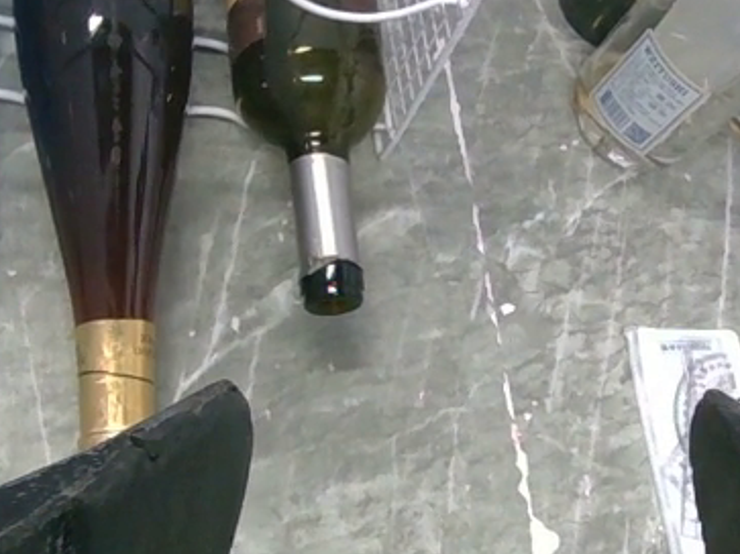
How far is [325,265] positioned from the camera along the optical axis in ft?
1.283

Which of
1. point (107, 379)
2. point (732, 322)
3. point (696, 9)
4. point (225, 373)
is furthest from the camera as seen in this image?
point (732, 322)

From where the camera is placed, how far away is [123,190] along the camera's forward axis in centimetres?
38.1

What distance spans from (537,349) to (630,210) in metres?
0.123

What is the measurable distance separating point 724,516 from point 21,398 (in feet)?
1.077

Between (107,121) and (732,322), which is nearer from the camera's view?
(107,121)

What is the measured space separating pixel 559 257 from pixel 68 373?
26.2 cm

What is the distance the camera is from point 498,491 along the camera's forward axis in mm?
429

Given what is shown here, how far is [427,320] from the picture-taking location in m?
0.456

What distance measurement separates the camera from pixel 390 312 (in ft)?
1.480

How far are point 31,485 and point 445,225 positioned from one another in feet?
1.283

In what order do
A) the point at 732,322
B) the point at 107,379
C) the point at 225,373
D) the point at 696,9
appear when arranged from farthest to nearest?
the point at 732,322 → the point at 696,9 → the point at 225,373 → the point at 107,379

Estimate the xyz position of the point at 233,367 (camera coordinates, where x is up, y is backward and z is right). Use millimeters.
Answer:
(-42, -417, -61)

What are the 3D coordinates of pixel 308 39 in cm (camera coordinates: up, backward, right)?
(10.9, -41.4, -2.6)

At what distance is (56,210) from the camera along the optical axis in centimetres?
38.1

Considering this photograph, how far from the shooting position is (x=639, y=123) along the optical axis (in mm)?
501

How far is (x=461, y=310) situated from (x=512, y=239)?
0.058 meters

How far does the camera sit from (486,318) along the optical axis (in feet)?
1.532

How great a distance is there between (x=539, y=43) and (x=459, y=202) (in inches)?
5.58

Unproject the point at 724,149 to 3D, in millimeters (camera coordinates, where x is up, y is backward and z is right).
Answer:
(88, -578, 244)

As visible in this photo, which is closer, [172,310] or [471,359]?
[172,310]

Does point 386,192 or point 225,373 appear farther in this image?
point 386,192

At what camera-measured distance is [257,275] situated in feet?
1.437
